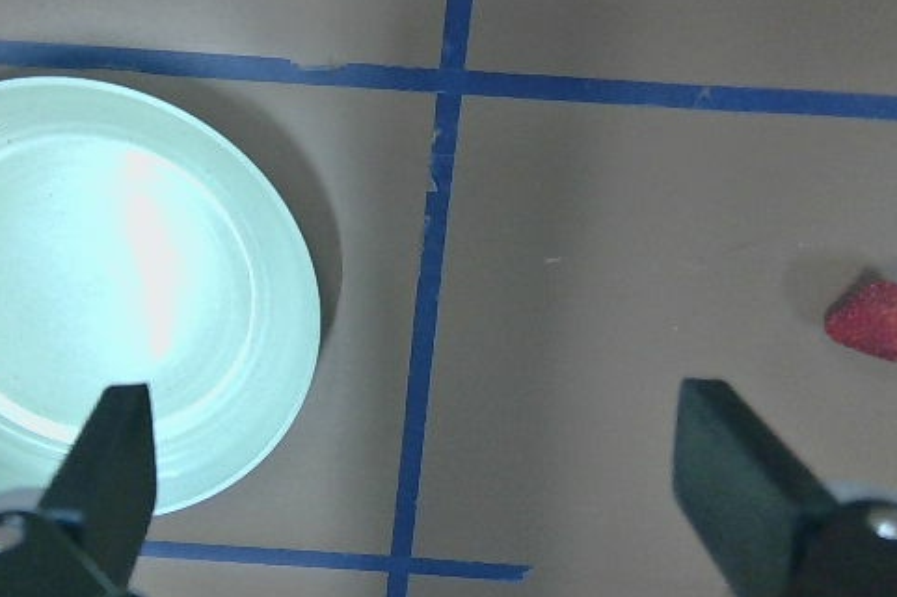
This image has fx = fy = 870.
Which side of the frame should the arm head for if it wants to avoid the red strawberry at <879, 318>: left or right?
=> left
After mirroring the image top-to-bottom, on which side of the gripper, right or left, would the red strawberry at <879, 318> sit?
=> right
